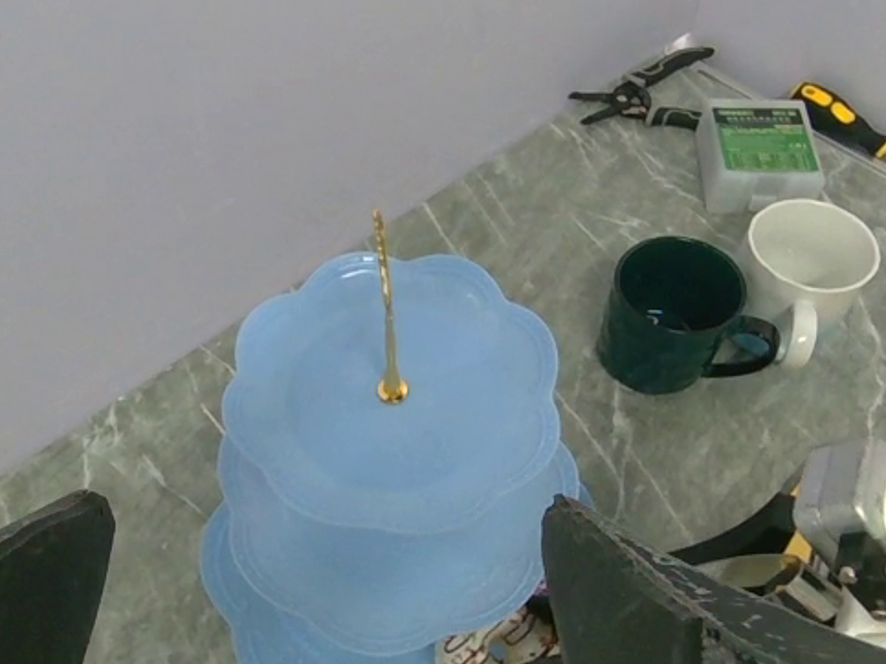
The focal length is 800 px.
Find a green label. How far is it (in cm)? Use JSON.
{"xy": [764, 134], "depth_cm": 68.1}
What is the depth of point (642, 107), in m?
0.760
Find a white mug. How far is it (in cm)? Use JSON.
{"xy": [811, 248], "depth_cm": 58.5}
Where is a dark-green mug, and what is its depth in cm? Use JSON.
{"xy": [677, 290], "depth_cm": 59.4}
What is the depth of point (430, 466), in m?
0.356
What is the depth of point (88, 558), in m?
0.136
